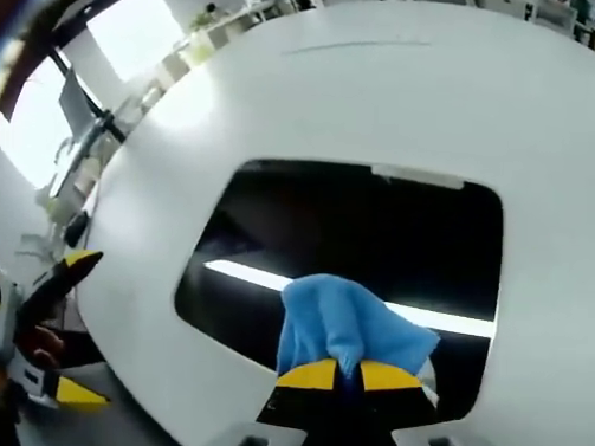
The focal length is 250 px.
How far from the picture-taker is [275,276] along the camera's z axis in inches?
6.47

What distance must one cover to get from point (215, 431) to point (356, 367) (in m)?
0.125

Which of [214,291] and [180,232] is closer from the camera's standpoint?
[214,291]

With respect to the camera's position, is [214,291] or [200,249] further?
[200,249]

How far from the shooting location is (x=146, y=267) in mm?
233

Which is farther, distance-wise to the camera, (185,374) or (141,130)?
(141,130)

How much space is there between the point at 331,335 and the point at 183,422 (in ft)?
0.498

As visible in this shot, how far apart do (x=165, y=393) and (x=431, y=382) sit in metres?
0.203

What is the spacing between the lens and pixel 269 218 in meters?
0.192

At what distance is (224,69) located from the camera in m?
0.519

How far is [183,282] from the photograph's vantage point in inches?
7.67

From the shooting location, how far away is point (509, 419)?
66 mm

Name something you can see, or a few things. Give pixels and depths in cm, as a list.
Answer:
- cloth (344, 325): 10.9 cm

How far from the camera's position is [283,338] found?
0.413 ft

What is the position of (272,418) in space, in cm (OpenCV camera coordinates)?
(-1.0, 5.8, 5.9)

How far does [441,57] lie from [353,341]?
386mm

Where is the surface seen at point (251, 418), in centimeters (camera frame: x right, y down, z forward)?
(-3.6, 12.3, 12.3)

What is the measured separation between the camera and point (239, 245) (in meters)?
0.190
